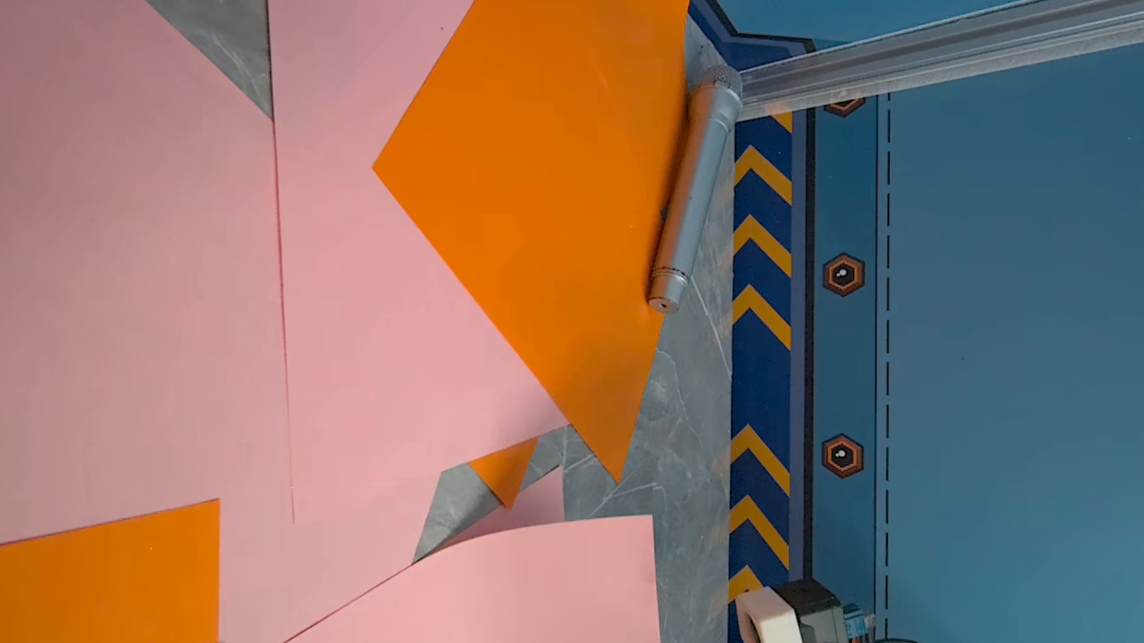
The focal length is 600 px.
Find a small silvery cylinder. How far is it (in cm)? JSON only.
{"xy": [715, 102], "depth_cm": 53.4}
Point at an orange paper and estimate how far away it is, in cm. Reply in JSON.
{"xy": [525, 165], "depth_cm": 35.1}
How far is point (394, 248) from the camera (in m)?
0.270
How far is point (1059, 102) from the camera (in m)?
0.590
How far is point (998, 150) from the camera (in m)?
0.616
